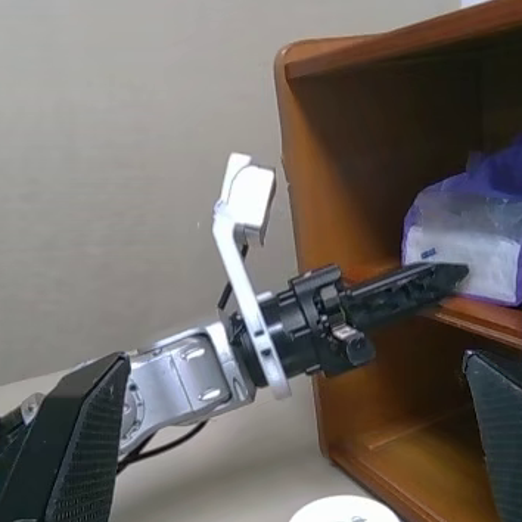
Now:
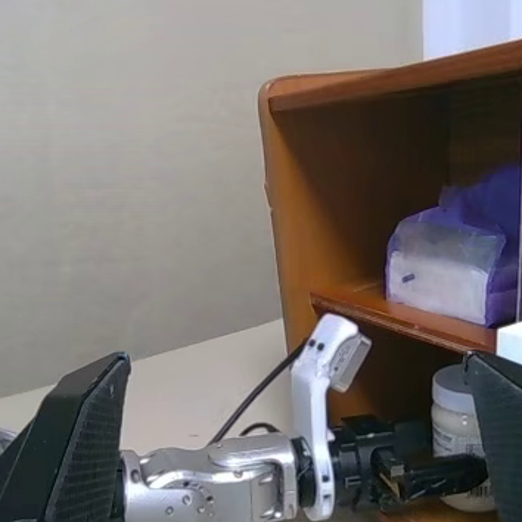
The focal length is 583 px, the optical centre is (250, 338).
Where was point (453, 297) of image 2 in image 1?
[479, 272]
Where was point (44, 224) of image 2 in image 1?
[70, 205]
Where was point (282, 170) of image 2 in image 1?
[299, 141]
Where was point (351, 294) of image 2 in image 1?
[373, 273]
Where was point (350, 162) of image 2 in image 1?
[373, 132]
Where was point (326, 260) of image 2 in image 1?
[347, 237]
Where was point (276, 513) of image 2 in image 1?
moved
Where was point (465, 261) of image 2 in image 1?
[493, 232]
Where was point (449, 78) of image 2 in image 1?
[475, 30]
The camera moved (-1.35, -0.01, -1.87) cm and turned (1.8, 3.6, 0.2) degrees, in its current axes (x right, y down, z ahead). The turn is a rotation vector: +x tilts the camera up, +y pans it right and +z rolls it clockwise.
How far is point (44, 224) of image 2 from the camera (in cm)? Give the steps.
Same point in image 1: (70, 205)
Lens distortion: small
With the camera's turn undone = (70, 205) rotated by (-1.8, -3.6, -0.2) degrees = (30, 222)
Shift in x = 30 - 44 = -14 px
Pixels from centre = 30 - 250 = -220 px
Depth = (focal length · move right - pixels from centre · move ahead) / shift = (583 · (-1.35) - (-220) · (-1.87)) / (-14) = (-787.05 - 411.4) / (-14) = -1198.45 / (-14) = 85.6 cm
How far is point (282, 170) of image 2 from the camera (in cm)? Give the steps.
Same point in image 1: (299, 141)
Lens distortion: small
With the camera's turn undone = (299, 141) rotated by (-1.8, -3.6, -0.2) degrees = (261, 162)
Shift in x = 261 - 282 = -21 px
Pixels from centre = 261 - 250 = 11 px
Depth = (focal length · move right - pixels from centre · move ahead) / shift = (583 · (-1.35) - 11 · (-1.87)) / (-21) = (-787.05 - (-20.57)) / (-21) = -766.48 / (-21) = 36.5 cm
